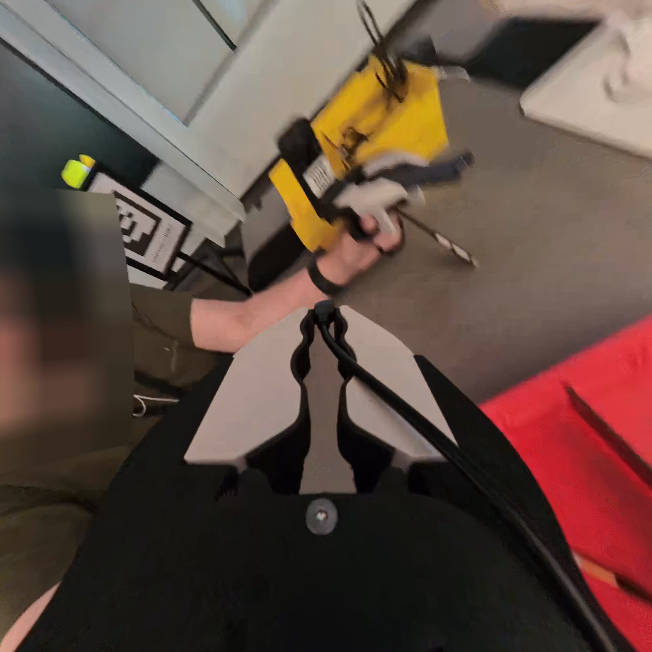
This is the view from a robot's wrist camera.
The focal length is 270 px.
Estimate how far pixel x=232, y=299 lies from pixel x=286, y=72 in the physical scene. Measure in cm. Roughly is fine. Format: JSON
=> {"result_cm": 195}
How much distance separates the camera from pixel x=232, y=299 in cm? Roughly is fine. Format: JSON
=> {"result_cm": 227}
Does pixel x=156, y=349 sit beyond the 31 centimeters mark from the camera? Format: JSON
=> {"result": true}
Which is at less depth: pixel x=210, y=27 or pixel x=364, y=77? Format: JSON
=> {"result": "pixel x=364, y=77"}
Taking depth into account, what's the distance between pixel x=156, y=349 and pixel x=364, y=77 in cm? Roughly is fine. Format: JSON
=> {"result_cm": 61}
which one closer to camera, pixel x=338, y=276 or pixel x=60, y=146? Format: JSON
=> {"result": "pixel x=338, y=276"}
